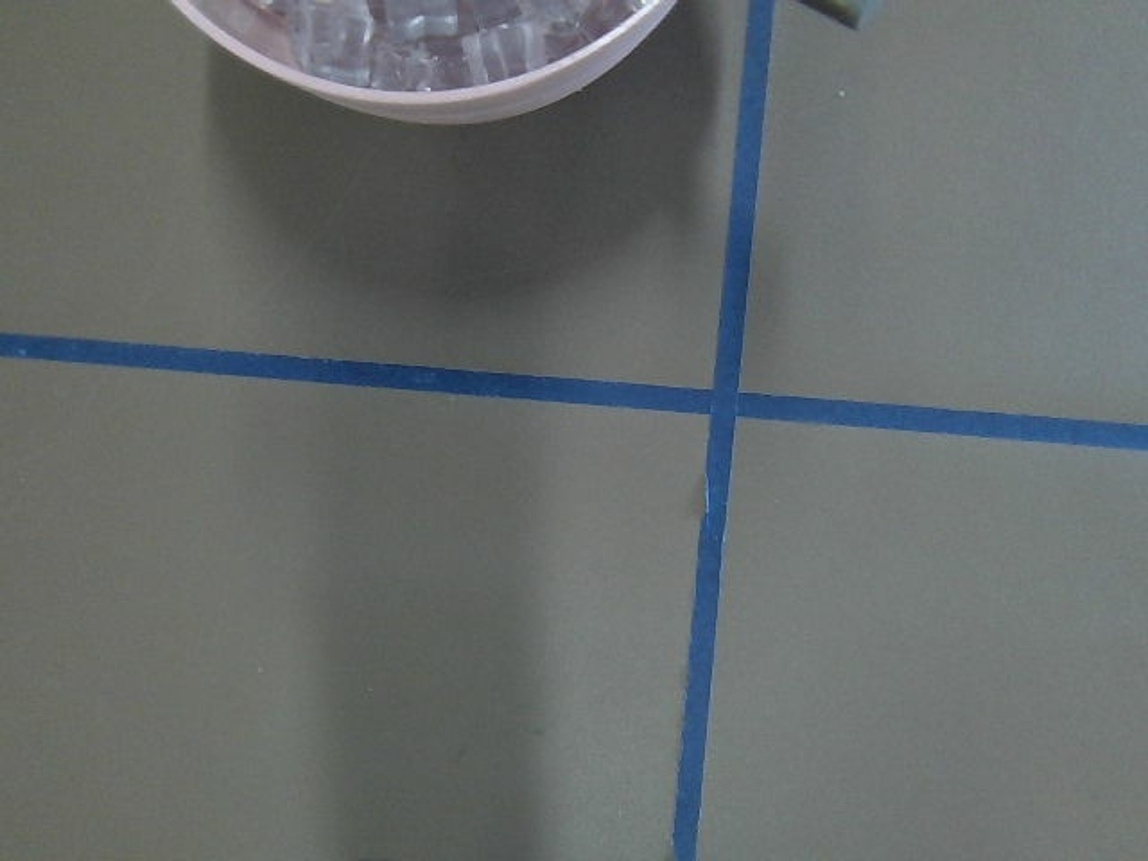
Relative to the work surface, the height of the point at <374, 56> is 5.0 cm.
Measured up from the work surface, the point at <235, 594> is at 0.0 cm.
